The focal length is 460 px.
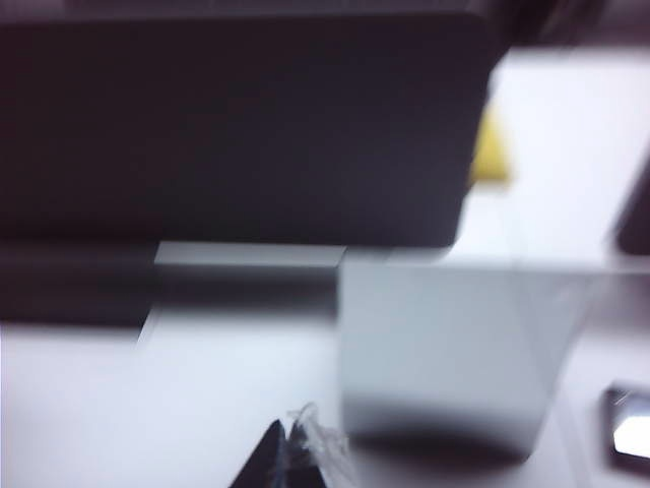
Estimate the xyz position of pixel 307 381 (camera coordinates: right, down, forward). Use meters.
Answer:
(-0.029, 0.168, 0.558)

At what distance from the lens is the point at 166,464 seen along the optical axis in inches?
19.39

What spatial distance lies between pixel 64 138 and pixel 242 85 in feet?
0.820

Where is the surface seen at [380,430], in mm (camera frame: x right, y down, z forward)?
(52, 196, 484)

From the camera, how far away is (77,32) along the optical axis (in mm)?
504

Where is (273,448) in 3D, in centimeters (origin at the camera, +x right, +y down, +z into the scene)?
(-1.1, 3.8, 8.6)

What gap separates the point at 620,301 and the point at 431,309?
1.293 feet

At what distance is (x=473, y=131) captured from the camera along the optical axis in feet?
1.773

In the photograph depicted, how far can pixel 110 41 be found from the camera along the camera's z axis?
1.666 feet

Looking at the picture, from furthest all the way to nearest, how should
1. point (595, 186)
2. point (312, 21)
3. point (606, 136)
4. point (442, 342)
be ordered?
point (606, 136) → point (595, 186) → point (312, 21) → point (442, 342)

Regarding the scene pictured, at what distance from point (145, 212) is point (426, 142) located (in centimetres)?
39.7

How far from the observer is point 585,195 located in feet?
2.619

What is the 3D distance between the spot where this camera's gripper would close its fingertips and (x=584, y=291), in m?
0.333

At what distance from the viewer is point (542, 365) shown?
0.406 meters

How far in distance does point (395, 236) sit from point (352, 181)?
0.106 m

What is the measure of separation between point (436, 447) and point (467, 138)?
0.347 m

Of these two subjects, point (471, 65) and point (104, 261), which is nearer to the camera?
point (471, 65)

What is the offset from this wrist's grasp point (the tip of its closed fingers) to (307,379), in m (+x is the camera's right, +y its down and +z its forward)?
(-0.020, 0.129, 0.464)

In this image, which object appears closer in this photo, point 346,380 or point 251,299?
point 346,380

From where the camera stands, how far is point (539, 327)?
0.382 meters

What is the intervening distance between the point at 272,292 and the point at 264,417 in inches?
7.46

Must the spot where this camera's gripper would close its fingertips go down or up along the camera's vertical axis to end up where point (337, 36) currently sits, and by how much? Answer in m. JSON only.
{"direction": "up", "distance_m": 0.253}

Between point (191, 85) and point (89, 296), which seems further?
point (89, 296)

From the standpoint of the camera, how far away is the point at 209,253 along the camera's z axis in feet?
2.281

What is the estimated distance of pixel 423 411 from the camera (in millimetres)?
457

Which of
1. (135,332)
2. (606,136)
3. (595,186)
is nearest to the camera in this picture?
(135,332)

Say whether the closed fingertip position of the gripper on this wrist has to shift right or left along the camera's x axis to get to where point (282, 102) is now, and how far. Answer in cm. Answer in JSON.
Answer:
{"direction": "left", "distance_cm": 4.7}
